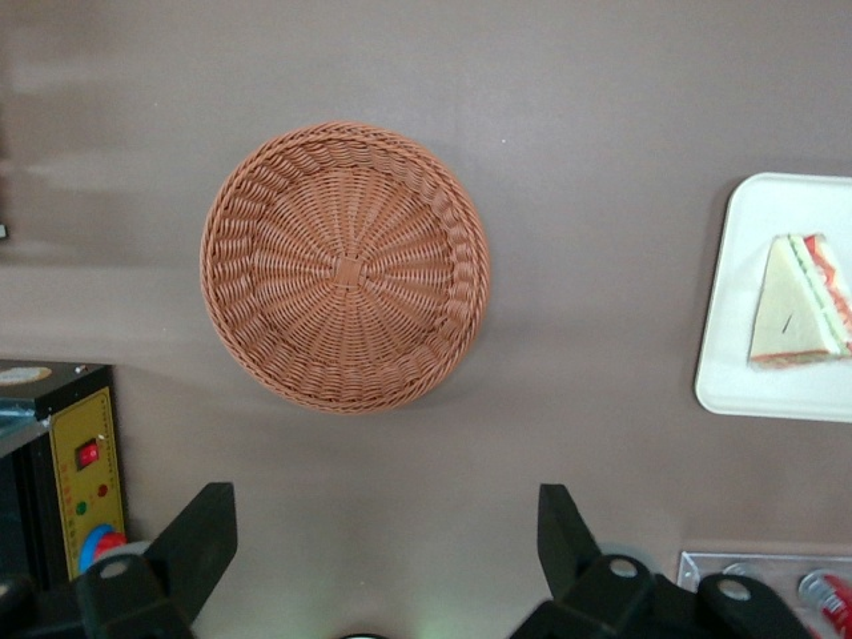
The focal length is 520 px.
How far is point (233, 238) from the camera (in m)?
0.533
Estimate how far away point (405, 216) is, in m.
0.543
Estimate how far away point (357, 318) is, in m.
0.568
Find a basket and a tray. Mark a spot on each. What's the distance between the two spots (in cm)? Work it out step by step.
Basket: at (344, 249), depth ≈ 55.1 cm
Tray: at (774, 205), depth ≈ 54.1 cm
Offset in the image plane ≈ 45.7 cm
Depth offset = 55.1 − 54.1 = 1.0 cm
Distance = √(offset in the image plane² + depth offset²) = √(45.7² + 1.0²) = 45.7 cm
